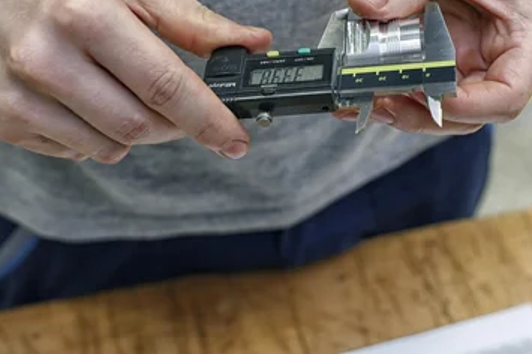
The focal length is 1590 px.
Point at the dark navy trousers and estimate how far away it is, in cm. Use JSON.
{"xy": [227, 254], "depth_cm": 93.4}
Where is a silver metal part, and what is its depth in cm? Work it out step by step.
Position in the image: (384, 41)
Endpoints: (346, 42), (423, 39)
Apparent span = sqrt((423 - 346)**2 + (42 - 39)**2) = 77 px
Actual span ~ 3.5 cm
Distance from the camera = focal length * actual span / apparent span = 1590 * 3.5 / 77 = 72.3 cm
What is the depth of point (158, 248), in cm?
93.9
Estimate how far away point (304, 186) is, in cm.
89.2
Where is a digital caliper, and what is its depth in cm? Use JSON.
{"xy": [318, 74], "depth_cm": 72.3}
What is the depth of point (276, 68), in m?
0.73
